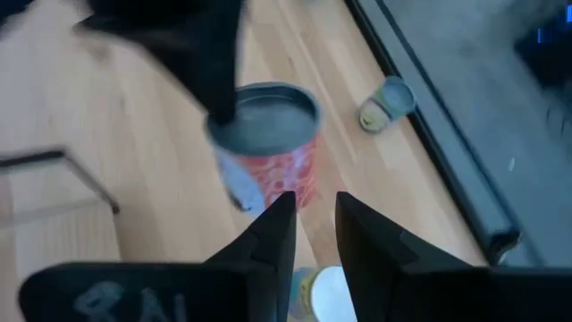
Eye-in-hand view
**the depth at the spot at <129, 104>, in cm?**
41.8

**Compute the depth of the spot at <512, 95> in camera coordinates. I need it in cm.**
210.8

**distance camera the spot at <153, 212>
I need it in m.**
0.374

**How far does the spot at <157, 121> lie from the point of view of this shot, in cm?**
42.2

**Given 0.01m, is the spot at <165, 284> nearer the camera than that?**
no

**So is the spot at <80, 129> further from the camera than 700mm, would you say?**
no

